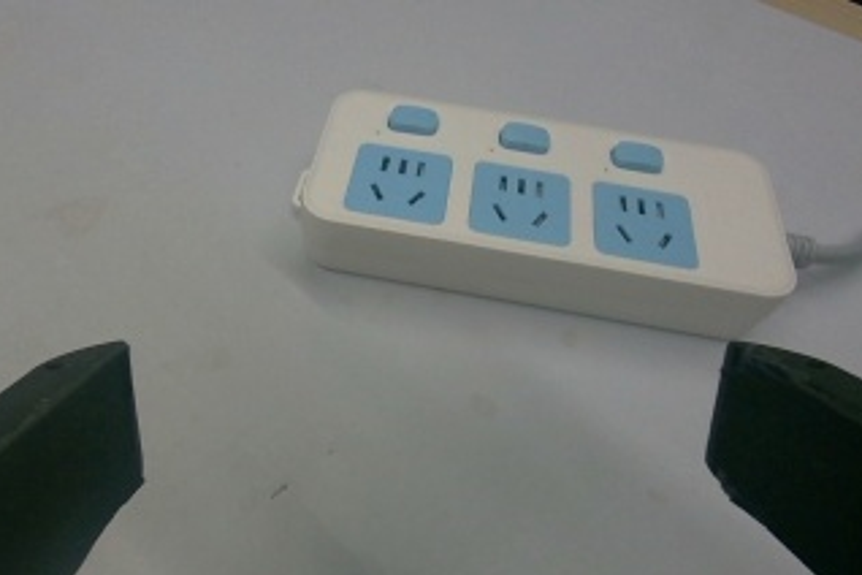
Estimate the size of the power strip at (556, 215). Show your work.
True span ≈ 16.8 cm
Endpoints: (304, 172), (790, 255)
Apparent span = √((790 - 304)² + (255 - 172)²) = 493 px
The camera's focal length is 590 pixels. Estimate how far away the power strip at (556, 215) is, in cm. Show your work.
Depth = focal length × true span / apparent span = 590 × 16.8 / 493 = 20.1 cm
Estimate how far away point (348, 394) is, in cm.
19.3
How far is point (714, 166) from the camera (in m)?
0.220
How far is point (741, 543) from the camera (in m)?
0.173
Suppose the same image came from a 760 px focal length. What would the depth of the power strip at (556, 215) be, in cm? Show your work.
Depth = focal length × true span / apparent span = 760 × 16.8 / 493 = 25.9 cm
